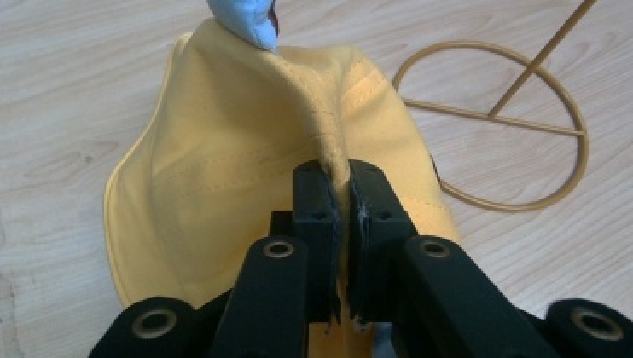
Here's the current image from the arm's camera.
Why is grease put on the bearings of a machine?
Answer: It reduces friction and wear between the moving parts.
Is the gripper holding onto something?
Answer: Yes, its jaws are pinching a fold of fabric.
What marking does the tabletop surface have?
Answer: Pale wood grain.
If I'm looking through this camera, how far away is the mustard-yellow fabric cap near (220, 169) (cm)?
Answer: 14.8
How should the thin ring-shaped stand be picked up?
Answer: Gently, by its upright rod.
